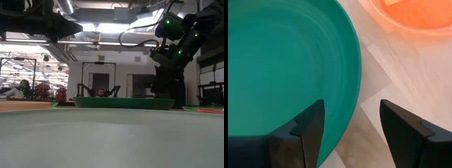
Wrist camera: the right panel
Which object, the surface at [422, 29] or the surface at [424, 109], has more distance to the camera? Return JSON.
Answer:
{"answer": "surface at [422, 29]"}
Do you think the surface at [399, 94] or the orange plate at [421, 14] is closer to the camera? Return JSON.
Answer:
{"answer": "surface at [399, 94]"}
Of the surface at [262, 37] and the surface at [287, 131], which lies nearer to the camera? Return JSON.
Answer:
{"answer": "surface at [287, 131]"}
